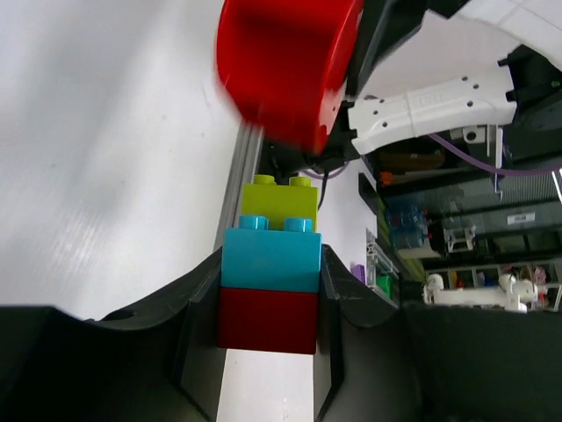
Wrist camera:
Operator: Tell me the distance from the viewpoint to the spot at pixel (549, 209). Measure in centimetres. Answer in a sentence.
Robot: The scene depth at the spot at pixel (549, 209) is 420.5 centimeters.
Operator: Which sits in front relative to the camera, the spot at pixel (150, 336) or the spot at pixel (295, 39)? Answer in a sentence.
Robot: Out of the spot at pixel (150, 336) and the spot at pixel (295, 39), closest to the camera is the spot at pixel (150, 336).
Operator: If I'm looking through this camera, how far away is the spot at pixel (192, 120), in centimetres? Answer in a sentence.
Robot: From where the picture was taken, the spot at pixel (192, 120) is about 43.0 centimeters away.
